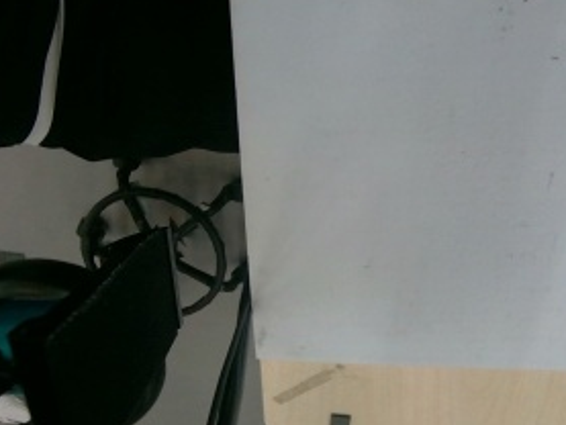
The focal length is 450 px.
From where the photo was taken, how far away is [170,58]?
0.48 metres

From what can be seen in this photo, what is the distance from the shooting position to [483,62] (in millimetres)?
296

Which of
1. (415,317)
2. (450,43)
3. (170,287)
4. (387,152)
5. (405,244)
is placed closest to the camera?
(170,287)

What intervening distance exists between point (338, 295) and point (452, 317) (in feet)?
0.34

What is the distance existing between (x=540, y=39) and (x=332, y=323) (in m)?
0.28

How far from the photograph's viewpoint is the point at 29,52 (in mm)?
417

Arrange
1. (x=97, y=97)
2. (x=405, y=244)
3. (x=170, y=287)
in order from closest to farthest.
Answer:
(x=170, y=287), (x=405, y=244), (x=97, y=97)

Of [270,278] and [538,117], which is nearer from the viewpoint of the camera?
[538,117]

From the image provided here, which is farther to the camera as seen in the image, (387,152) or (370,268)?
(370,268)

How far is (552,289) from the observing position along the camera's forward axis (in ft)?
1.15

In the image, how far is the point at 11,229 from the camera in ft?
4.15

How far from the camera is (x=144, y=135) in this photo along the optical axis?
509 mm

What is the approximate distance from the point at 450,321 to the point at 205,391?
1.15 metres

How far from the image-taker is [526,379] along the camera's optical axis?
414 millimetres

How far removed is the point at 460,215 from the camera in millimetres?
339

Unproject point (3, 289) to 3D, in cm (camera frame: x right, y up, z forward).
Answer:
(-38.3, -10.6, 65.4)

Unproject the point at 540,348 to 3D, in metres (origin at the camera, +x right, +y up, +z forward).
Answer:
(0.231, -0.122, 0.373)

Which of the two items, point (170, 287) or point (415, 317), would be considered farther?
point (415, 317)

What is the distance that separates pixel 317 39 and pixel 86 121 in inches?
11.19

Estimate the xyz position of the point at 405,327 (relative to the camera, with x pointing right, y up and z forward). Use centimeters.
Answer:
(11.0, -10.3, 38.6)

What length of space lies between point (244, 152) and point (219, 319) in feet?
3.25

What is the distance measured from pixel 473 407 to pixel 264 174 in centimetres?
32.1

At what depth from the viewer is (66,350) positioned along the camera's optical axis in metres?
0.07
